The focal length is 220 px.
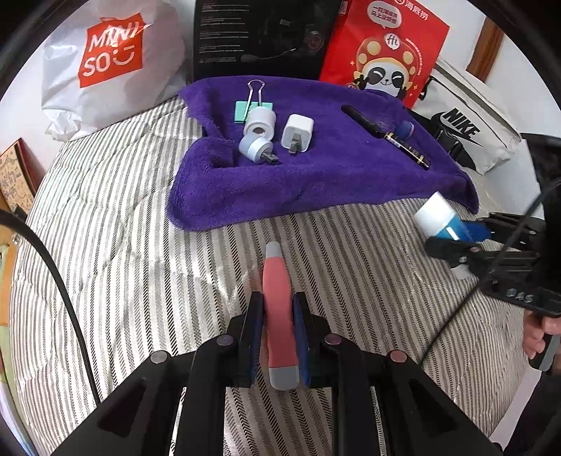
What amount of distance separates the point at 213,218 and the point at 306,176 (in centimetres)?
7.0

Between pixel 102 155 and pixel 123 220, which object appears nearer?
pixel 123 220

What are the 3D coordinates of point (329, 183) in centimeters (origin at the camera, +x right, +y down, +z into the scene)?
(3.9, -4.4, 15.1)

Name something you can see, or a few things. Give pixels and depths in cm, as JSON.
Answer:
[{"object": "purple towel", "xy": [333, 182], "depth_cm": 15.1}, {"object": "dark pen", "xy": [385, 135], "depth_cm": 25.0}, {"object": "striped bedcover", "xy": [122, 253], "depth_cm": 12.9}, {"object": "white charger plug", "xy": [298, 133], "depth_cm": 18.2}, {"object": "teal binder clip", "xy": [251, 104], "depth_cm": 20.5}]

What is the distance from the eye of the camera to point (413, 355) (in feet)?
0.397

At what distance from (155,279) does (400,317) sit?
0.176 m

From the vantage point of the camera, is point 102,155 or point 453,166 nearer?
point 102,155

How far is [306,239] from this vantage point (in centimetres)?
15.7

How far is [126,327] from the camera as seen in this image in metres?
0.106

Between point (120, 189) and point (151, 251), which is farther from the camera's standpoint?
point (120, 189)

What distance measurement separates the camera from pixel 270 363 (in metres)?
0.103

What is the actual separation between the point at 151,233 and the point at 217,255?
55 mm

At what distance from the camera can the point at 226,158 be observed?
157 mm

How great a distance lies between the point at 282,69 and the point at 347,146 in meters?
0.184

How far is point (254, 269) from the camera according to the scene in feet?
0.459

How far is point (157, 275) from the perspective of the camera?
127 mm

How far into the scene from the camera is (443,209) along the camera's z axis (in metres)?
0.140

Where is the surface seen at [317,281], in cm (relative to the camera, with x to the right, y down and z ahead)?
(2.8, 2.6, 14.2)
